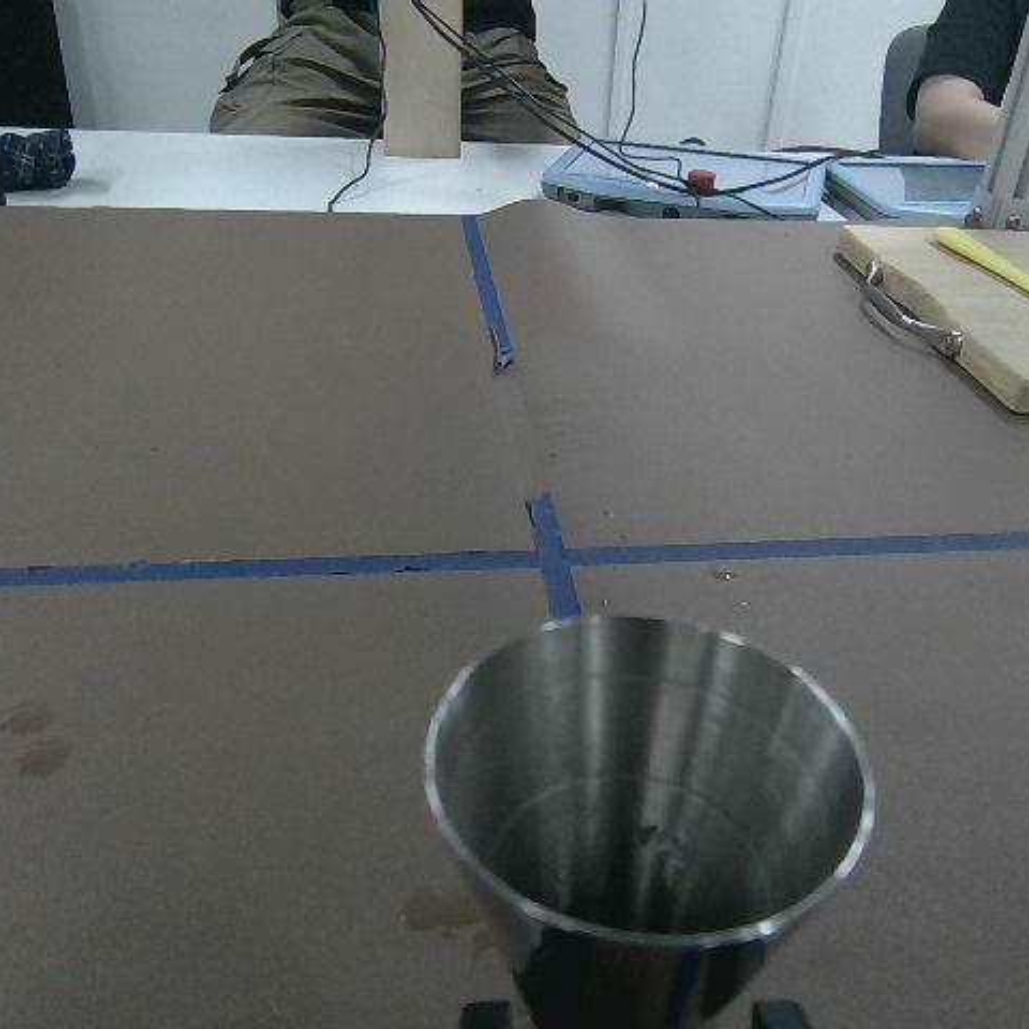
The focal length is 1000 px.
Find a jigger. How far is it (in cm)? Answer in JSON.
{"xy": [654, 794], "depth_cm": 14.2}
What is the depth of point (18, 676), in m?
0.279
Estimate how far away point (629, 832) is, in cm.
14.6
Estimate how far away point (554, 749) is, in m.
0.138
